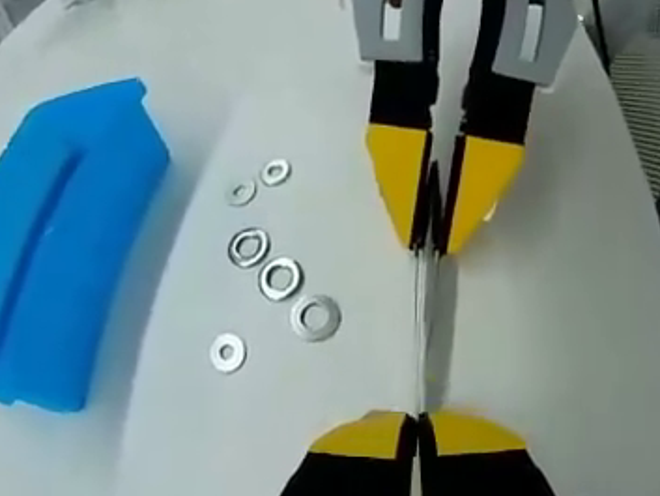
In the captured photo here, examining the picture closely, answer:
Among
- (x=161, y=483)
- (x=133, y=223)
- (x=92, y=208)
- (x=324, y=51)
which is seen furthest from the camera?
(x=324, y=51)

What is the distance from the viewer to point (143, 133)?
0.19 m

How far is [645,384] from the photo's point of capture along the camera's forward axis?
0.11 m

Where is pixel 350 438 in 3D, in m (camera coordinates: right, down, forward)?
(0.003, 0.049, 0.092)

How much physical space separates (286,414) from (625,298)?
0.473 feet

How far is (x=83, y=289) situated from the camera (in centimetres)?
15.9

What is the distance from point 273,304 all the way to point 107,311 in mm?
93

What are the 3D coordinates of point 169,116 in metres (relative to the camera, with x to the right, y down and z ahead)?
(-0.113, -0.085, 0.242)

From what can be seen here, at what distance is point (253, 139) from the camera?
212mm

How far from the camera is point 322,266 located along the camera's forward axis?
0.17 meters

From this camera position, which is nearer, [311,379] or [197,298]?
[311,379]

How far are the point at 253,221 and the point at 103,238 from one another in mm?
78

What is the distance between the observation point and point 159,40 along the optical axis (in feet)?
1.03

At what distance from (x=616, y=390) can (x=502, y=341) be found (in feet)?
0.17

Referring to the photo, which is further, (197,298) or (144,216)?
(144,216)

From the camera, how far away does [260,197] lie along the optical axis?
0.19 meters

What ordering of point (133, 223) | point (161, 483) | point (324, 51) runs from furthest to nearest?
1. point (324, 51)
2. point (133, 223)
3. point (161, 483)

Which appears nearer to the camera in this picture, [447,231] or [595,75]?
[447,231]

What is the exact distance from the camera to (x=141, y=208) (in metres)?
0.20

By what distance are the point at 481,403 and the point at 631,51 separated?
26.9cm

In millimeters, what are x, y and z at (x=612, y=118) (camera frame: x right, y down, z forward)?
(159, -75, 174)

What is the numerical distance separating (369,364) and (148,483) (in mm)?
110

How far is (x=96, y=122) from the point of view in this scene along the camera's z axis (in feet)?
0.68
